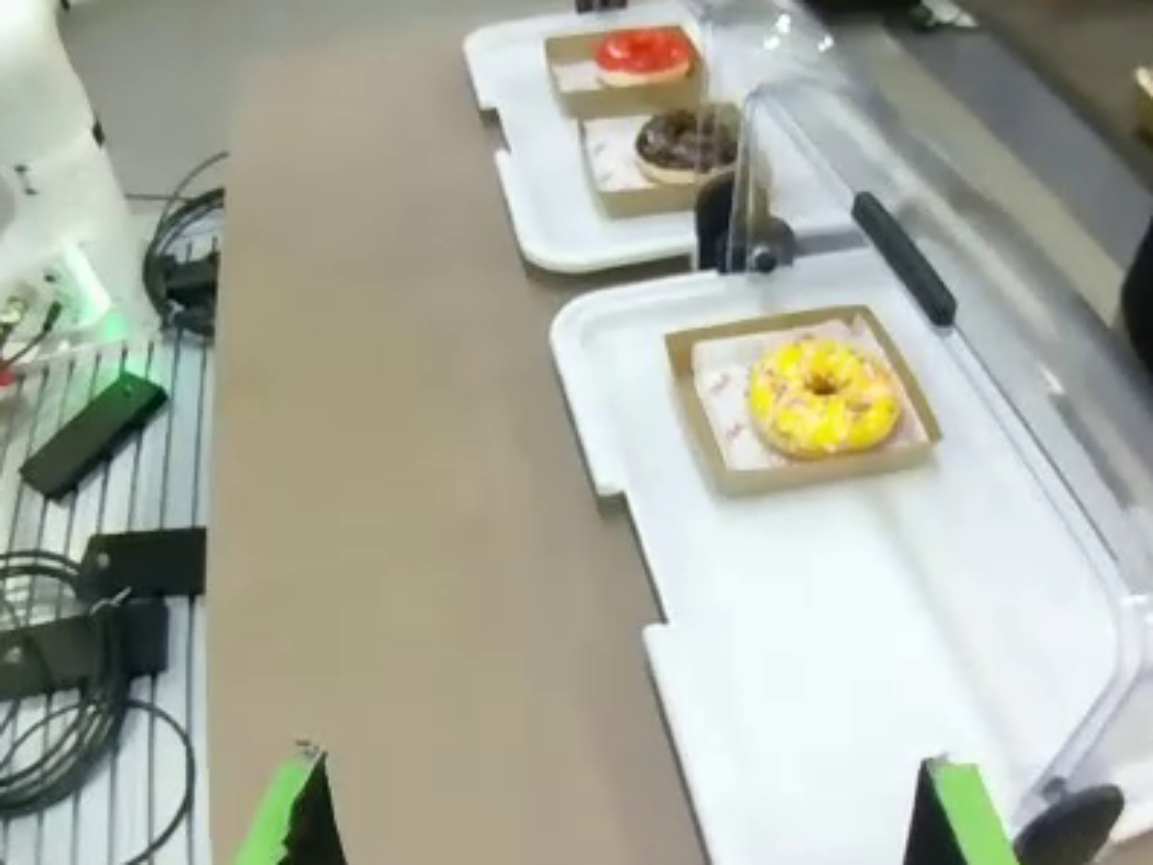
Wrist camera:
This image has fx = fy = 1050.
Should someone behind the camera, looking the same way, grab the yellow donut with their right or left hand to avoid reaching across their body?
right
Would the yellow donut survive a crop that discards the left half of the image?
yes
